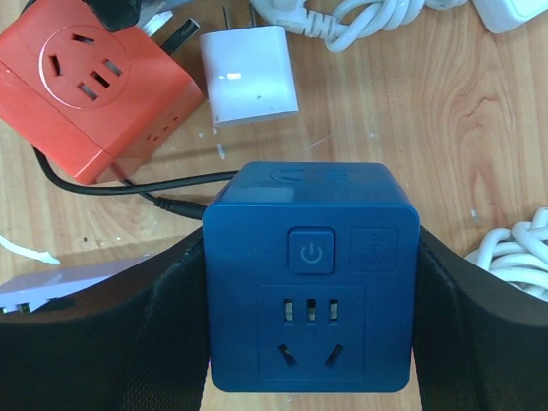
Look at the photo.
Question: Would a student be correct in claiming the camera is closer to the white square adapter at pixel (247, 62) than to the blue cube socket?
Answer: No

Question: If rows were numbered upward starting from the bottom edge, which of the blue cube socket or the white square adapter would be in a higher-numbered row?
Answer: The white square adapter

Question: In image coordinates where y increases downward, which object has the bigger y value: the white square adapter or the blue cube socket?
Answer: The blue cube socket

